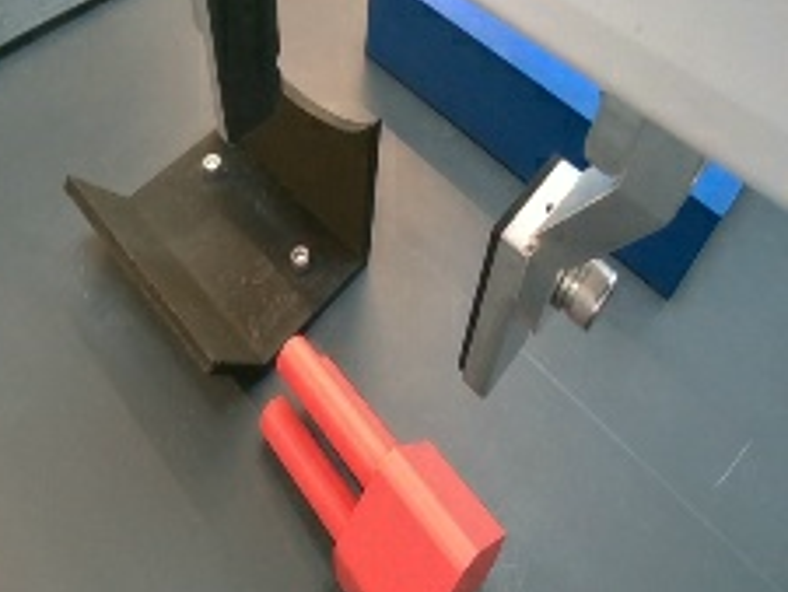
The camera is 9.2 inches above the table.
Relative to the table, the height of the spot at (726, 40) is 7.9 inches.
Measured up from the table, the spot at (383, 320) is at 0.0 inches.
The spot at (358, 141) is 2.5 inches above the table.
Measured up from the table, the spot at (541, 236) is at 6.0 inches.
